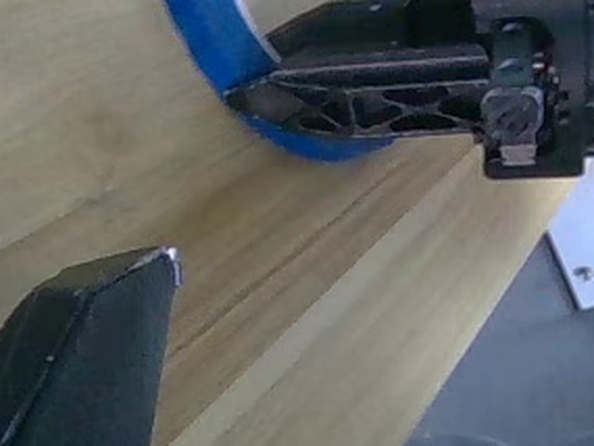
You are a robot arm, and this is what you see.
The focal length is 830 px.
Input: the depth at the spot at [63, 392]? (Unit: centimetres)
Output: Approximately 7.3 centimetres.
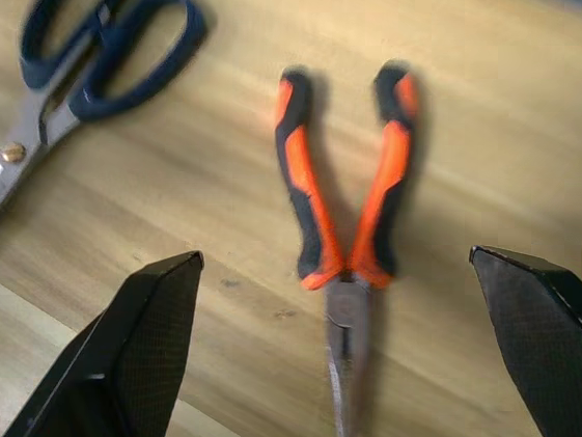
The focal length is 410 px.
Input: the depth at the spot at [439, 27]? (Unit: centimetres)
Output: Approximately 18.7 centimetres.
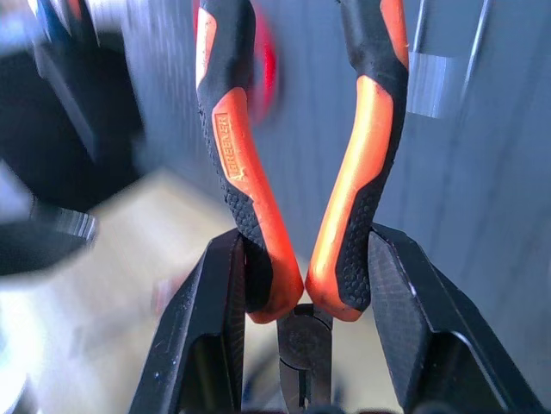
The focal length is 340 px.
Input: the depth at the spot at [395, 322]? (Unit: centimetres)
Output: Approximately 7.3 centimetres.
